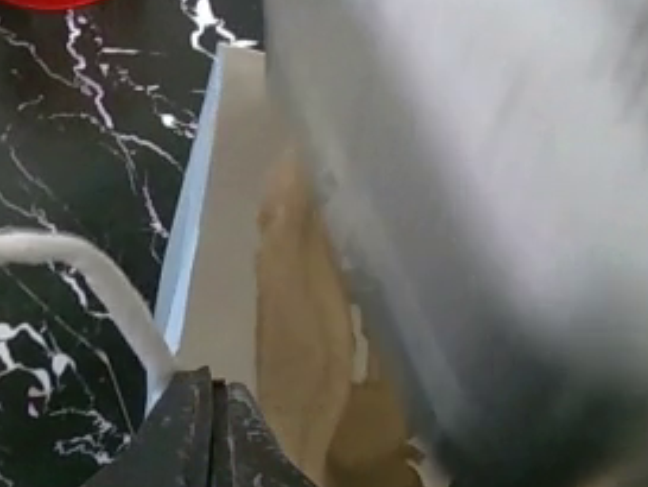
Operator: Tell me the distance between the camera and the spot at (129, 153). (in cm)
Robot: 44.7 centimeters
Operator: Tell me the distance between the camera and the spot at (32, 359). (in cm)
Robot: 40.6 centimeters
Operator: Tell me the distance between the camera and the spot at (48, 124). (in cm)
Robot: 44.3 centimeters
Operator: Tell me the distance between the camera and the spot at (145, 473). (in cm)
Robot: 9.8 centimeters
Operator: Tell me the distance between the camera and the spot at (143, 176). (in cm)
Robot: 44.4 centimeters
Operator: Tell me the distance between the camera and the spot at (238, 362). (in cm)
Robot: 15.9 centimeters
